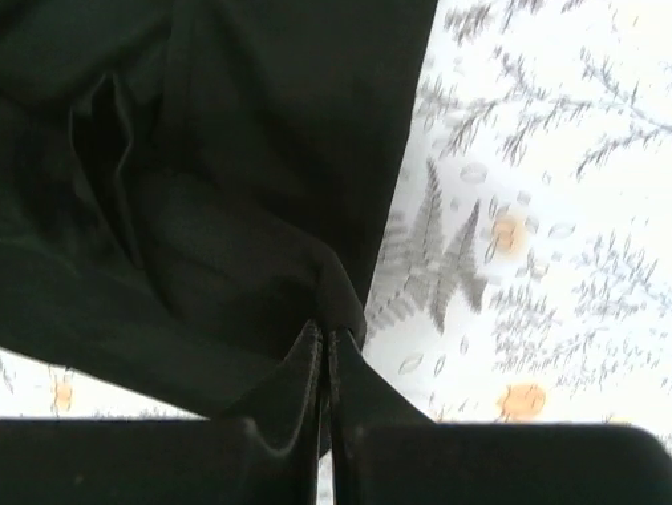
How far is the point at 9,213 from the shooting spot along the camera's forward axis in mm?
232

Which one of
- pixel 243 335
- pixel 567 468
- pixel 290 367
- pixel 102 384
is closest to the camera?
pixel 567 468

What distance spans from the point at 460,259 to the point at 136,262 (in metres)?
0.144

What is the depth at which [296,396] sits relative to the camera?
0.090 meters

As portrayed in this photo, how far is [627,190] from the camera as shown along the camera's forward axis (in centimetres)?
21.8

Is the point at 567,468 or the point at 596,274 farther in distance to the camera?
the point at 596,274

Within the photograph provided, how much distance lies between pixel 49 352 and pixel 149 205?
103 millimetres

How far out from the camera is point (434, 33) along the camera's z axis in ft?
0.702

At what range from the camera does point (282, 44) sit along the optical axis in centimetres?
20.9

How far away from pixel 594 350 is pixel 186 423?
0.239 meters

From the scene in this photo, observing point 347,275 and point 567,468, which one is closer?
point 567,468

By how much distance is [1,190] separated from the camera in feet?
0.754

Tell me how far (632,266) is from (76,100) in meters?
0.251

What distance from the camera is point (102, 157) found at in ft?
0.742

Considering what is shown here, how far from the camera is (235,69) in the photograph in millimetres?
213

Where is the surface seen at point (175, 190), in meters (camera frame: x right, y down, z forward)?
(-0.068, -0.026, 0.223)

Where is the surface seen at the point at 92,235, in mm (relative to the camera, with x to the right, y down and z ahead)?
(-109, -7, 231)

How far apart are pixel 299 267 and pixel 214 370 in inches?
2.60

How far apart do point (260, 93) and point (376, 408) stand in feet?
0.529

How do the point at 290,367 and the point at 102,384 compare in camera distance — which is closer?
the point at 290,367

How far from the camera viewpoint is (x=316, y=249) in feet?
0.715

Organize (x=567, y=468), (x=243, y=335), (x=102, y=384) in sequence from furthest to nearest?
(x=102, y=384) → (x=243, y=335) → (x=567, y=468)

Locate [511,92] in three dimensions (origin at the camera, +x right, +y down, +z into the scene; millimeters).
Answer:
(72, -66, 215)
